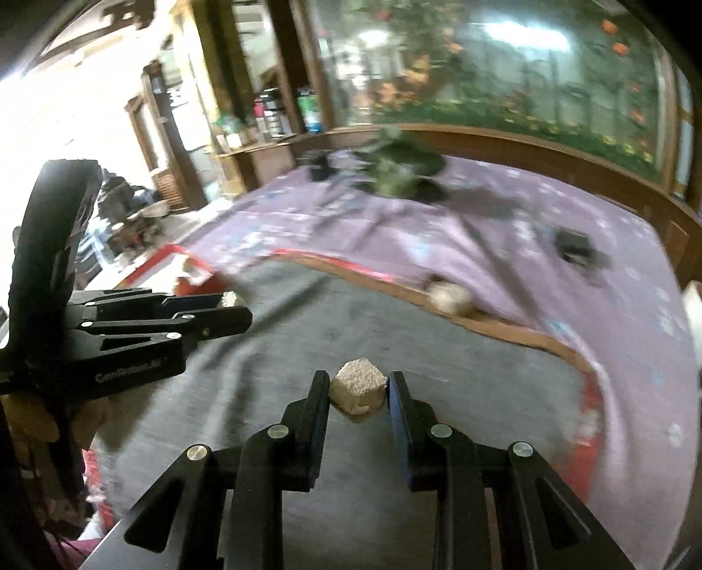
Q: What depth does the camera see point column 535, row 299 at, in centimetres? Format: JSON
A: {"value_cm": 21.9}
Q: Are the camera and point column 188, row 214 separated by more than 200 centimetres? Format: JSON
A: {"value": true}
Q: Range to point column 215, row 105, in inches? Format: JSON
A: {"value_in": 56.5}
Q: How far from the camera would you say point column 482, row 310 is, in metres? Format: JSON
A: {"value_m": 0.214}
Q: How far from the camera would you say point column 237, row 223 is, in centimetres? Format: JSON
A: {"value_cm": 46.9}
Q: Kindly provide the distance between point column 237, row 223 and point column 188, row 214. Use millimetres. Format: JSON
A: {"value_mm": 3709}
